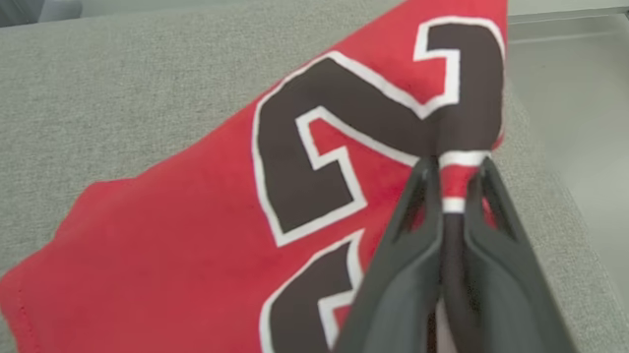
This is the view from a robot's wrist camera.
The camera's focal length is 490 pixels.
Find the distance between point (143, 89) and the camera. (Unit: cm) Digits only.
33.3
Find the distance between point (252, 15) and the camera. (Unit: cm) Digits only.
38.1
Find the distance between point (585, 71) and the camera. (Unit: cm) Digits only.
76.8
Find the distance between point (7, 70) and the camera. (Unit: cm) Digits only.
34.8
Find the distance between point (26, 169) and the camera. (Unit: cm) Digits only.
30.1
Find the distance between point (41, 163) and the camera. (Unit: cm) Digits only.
30.3
